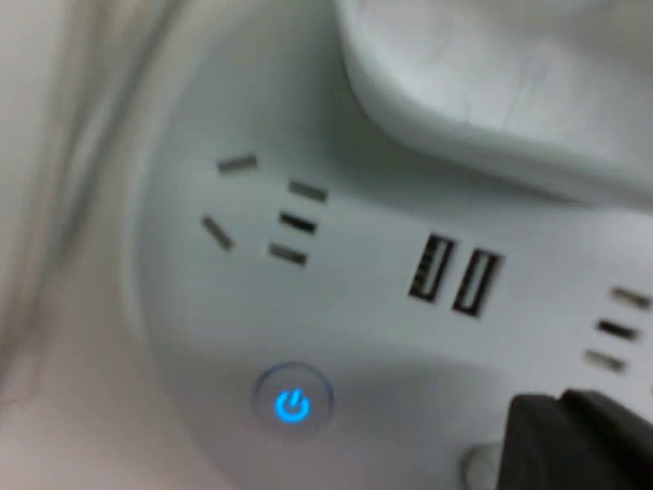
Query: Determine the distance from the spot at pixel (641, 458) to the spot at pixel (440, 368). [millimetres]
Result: Somewhere around 52 millimetres.
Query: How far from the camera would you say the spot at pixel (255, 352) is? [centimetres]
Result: About 14.8 centimetres from the camera.
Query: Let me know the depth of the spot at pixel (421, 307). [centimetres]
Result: I'd say 14.7 centimetres.
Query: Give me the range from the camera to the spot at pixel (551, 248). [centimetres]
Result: I'd estimate 14.5 centimetres.
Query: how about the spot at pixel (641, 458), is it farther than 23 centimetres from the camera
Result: nope
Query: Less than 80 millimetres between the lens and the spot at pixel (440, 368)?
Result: nope
